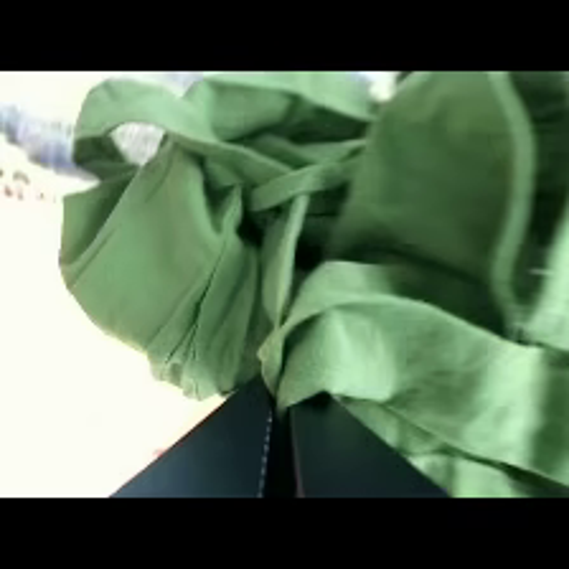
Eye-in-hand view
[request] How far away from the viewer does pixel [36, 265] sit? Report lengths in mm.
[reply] 286 millimeters
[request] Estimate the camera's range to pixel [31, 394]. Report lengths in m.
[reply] 0.296 meters
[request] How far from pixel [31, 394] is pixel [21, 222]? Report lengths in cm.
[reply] 8.4 centimeters
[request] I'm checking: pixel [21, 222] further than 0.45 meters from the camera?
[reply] nope
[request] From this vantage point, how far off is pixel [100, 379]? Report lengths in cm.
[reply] 31.3 centimeters
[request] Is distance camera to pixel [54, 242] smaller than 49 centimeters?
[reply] yep
